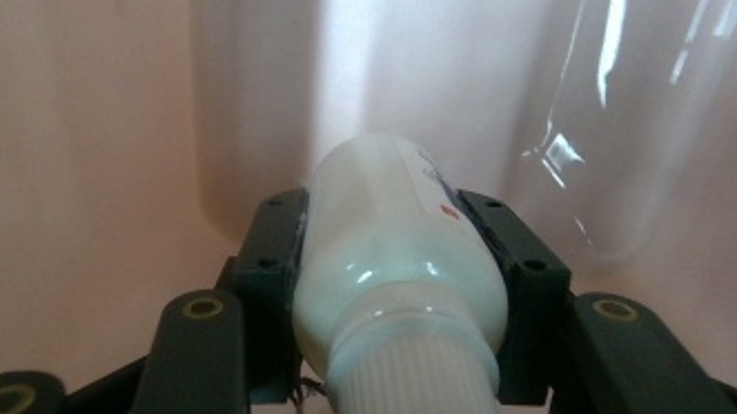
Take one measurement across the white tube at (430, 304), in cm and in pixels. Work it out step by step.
Real size ≈ 3.3 cm
Endpoints: (292, 307), (506, 303)
Apparent size = √((506 − 292)² + (307 − 303)²) = 214 px
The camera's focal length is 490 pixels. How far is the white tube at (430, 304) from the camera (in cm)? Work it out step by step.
Depth = focal length × real size ÷ apparent size = 490 × 3.3 ÷ 214 = 7.6 cm
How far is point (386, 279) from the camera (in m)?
0.070
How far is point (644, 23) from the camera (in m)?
0.123
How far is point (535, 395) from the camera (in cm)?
7.9
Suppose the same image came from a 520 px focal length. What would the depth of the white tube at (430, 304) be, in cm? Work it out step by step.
Depth = focal length × real size ÷ apparent size = 520 × 3.3 ÷ 214 = 8.0 cm
